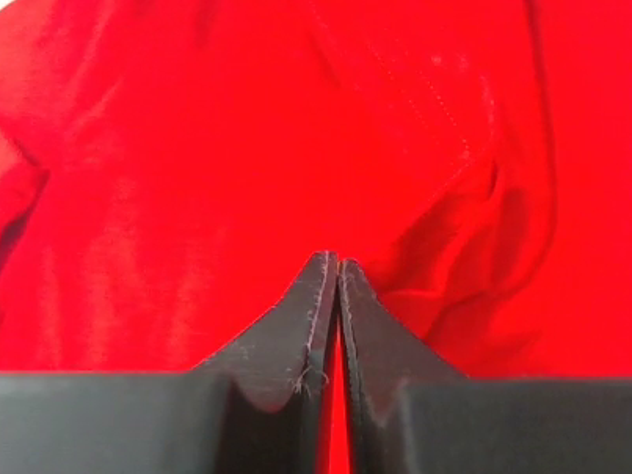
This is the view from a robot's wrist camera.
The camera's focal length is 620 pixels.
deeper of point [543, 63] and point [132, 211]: point [132, 211]
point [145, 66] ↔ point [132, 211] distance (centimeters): 6.7
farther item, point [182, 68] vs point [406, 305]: point [182, 68]
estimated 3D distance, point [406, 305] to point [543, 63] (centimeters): 8.9
